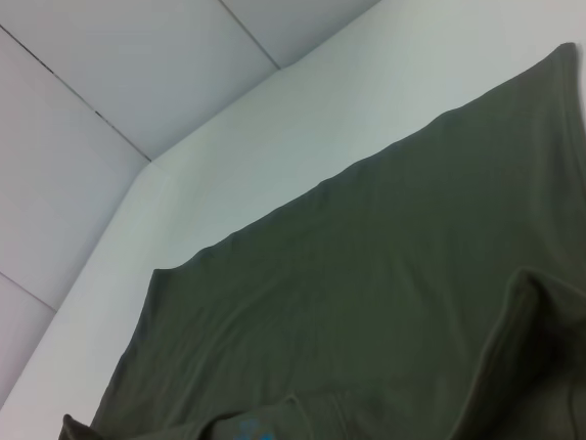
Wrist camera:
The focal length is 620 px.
* **the spot at pixel (481, 17) camera depth:** 65 centimetres.
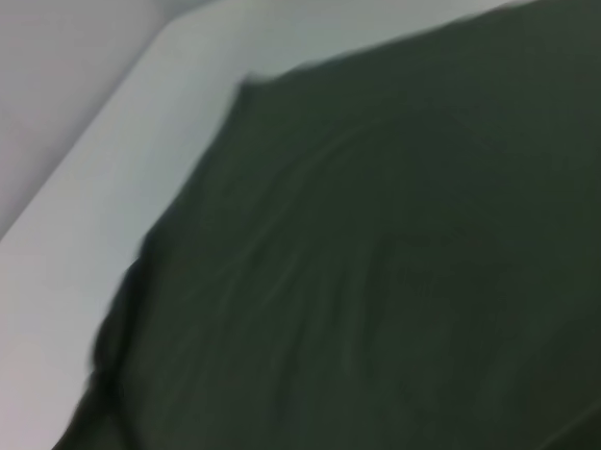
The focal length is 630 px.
* **the spot at pixel (211, 247) camera depth:** 54 centimetres.
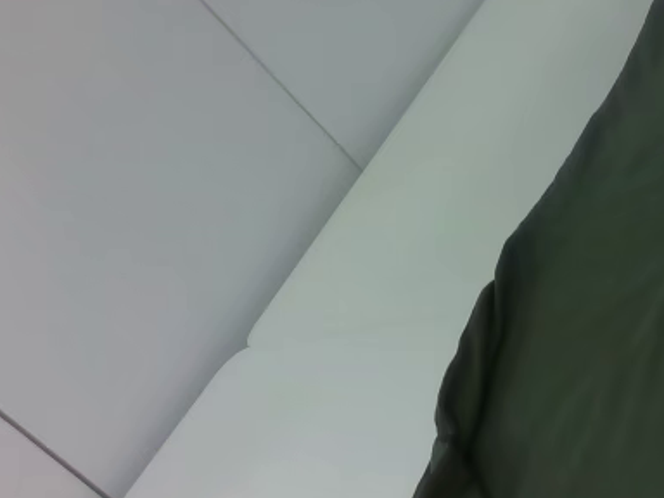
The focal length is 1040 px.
* **the spot at pixel (485, 199) camera depth:** 74 centimetres.
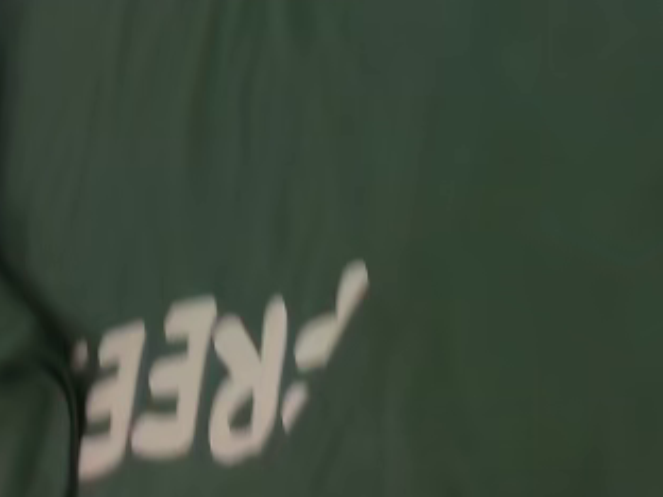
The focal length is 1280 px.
* **the spot at pixel (517, 447) camera depth:** 31 centimetres.
